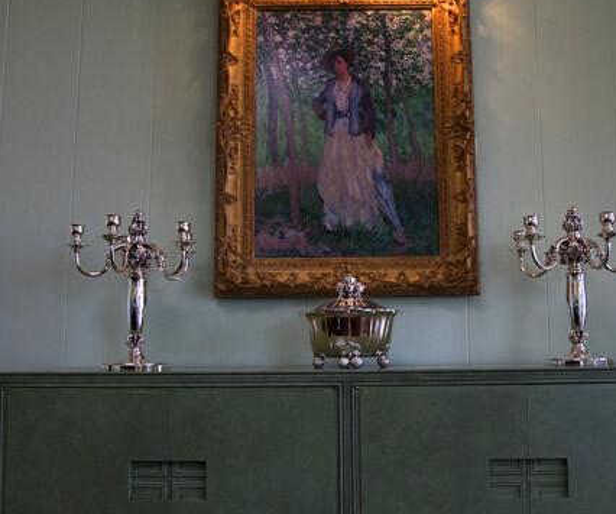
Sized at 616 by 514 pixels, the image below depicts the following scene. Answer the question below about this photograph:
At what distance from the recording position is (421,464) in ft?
6.12

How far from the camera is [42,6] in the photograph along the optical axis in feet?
9.21

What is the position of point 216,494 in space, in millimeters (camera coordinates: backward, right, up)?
(-1895, -258, -668)

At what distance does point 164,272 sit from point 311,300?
543 mm

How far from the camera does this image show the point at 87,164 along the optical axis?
2.69 m

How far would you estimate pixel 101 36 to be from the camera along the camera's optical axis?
109 inches

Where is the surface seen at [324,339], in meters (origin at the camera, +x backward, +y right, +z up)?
(-2.17, 0.05, -0.27)

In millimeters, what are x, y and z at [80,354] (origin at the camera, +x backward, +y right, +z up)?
(-2566, -845, -363)

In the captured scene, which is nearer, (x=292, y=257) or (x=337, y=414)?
(x=337, y=414)

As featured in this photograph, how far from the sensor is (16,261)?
2.64 m

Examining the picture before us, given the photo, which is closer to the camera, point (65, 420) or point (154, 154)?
point (65, 420)

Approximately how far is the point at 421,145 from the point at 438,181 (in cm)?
16

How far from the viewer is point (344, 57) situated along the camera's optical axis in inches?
105

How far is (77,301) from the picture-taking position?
2601mm

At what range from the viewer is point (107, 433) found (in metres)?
1.95

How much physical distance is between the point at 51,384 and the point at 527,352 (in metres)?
1.62

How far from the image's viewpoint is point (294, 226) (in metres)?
2.57

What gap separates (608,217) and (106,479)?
5.96 feet

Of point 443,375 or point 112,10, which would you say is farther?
point 112,10

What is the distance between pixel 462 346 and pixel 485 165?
702 mm

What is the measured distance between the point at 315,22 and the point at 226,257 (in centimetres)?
99
